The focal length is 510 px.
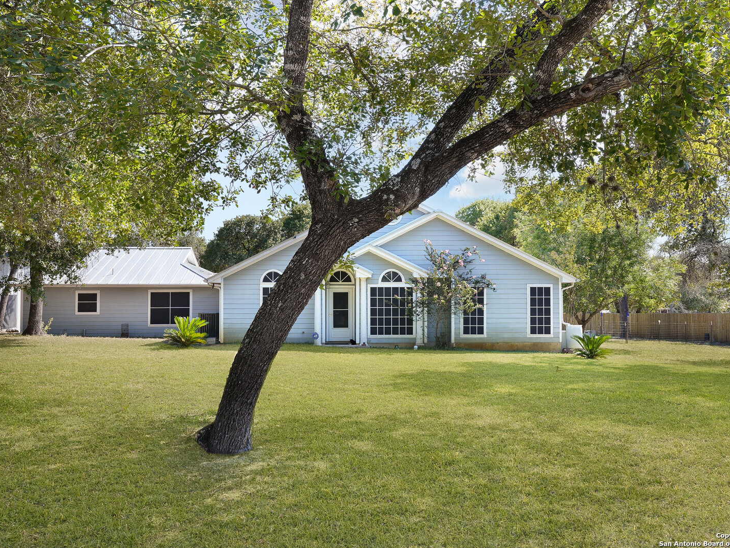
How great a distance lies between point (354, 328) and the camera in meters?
17.7

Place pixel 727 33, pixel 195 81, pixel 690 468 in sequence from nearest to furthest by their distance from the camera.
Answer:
pixel 195 81
pixel 690 468
pixel 727 33

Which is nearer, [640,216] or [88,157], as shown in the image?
[88,157]

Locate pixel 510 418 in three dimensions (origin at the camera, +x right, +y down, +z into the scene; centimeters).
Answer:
(195, 193, 683)

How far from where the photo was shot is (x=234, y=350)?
14765mm

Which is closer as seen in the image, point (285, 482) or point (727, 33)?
point (285, 482)

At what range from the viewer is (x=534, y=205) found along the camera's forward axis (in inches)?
361

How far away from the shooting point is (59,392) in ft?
26.4

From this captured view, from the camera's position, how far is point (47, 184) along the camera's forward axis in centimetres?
663

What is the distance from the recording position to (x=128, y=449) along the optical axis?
5236 mm

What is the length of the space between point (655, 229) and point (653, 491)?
19.4ft

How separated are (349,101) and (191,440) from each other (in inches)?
192

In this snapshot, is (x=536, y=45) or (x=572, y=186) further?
(x=572, y=186)

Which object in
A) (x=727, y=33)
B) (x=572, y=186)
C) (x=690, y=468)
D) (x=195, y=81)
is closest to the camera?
(x=195, y=81)

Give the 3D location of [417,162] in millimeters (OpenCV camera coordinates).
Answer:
(518, -1094, 4990)

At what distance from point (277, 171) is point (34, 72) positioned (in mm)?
2995

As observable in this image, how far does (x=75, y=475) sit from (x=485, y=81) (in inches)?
210

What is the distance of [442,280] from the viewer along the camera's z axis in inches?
655

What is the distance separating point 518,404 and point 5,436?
667 cm

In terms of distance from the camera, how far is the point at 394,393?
8.51 m

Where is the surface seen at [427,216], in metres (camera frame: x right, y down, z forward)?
(2.17, -2.00, 17.65)

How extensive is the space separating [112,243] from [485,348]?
12616mm

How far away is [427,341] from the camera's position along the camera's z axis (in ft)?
57.9
